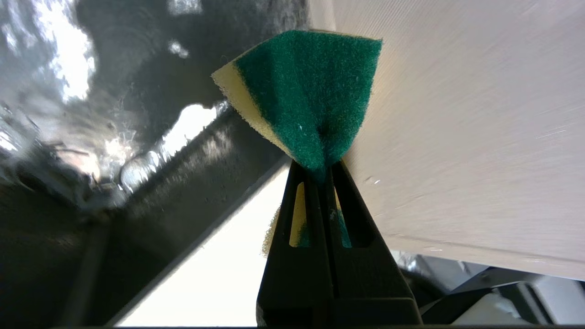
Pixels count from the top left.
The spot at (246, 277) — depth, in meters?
0.242

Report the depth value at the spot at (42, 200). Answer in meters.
0.288

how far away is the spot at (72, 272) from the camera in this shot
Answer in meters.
0.271

